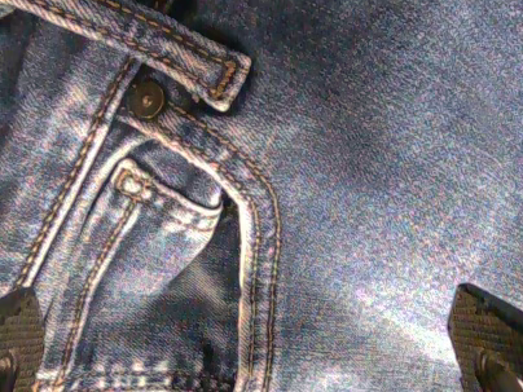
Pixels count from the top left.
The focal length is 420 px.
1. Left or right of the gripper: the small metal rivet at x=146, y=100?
left
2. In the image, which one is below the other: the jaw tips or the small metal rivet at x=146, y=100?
the jaw tips
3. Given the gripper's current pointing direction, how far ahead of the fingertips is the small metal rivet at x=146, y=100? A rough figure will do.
0.04 m
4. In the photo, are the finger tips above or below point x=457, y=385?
above
